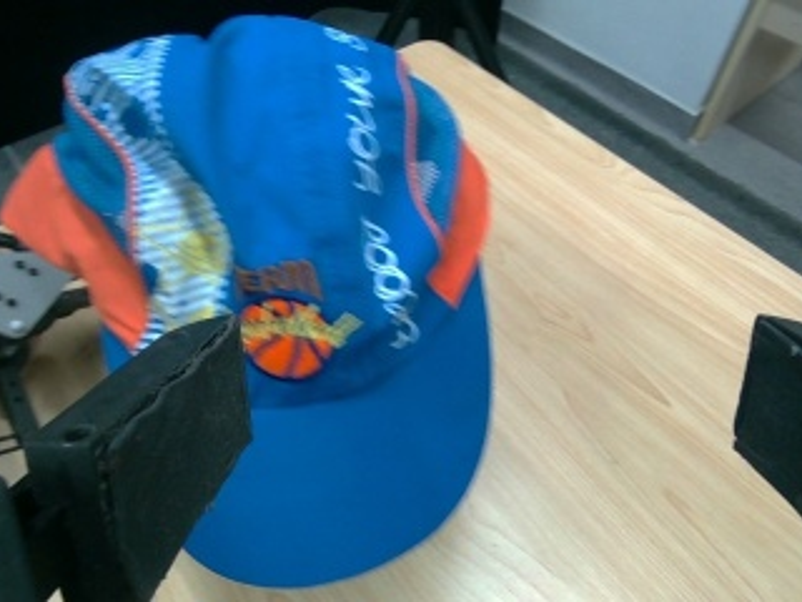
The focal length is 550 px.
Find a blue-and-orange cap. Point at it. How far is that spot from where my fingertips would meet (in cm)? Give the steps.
Where the fingertips would meet: at (488, 332), depth ≈ 11.2 cm
Blue-and-orange cap: at (256, 181), depth ≈ 17.0 cm
Forward = object depth − fingertip depth = 17.0 − 11.2 = 5.8 cm
Right of the fingertips ≈ -6.7 cm
Down from the fingertips ≈ -4.3 cm
Distance = √(forward² + right² + down²) = √(5.8² + (-6.7)² + (-4.3)²) = 9.8 cm
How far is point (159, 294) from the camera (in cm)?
18.7
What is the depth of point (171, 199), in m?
0.183
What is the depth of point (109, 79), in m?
0.181
